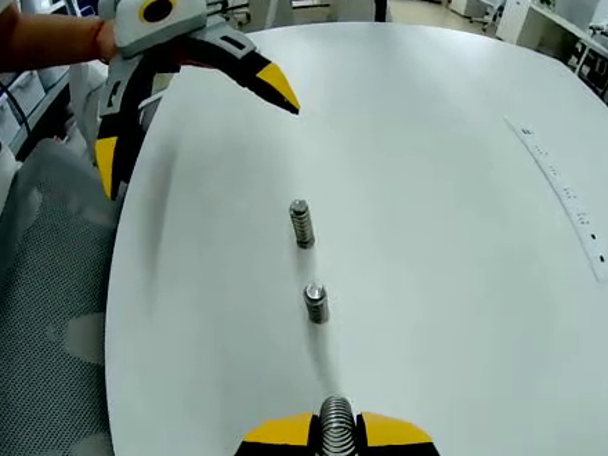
**Question:** Tell me how far into the scene point <574, 254> sits, measured from the camera. (Unit: centimeters) Just the number.
**Answer:** 23.5

**Question:** What depth would a depth sensor at the camera report for point <570, 181> (centimeters)? Just the number.
**Answer:** 29.5

**Question:** From the camera, how far is point <550, 412> (centimeters)? Just the number.
**Answer:** 15.3

**Question:** i need the depth for point <448, 239>
(Unit: centimeters) Just the number.
**Answer:** 25.9

**Question:** Would you say point <516, 216> sits under 10 centimeters away from the camera? Return a boolean.
**Answer:** False

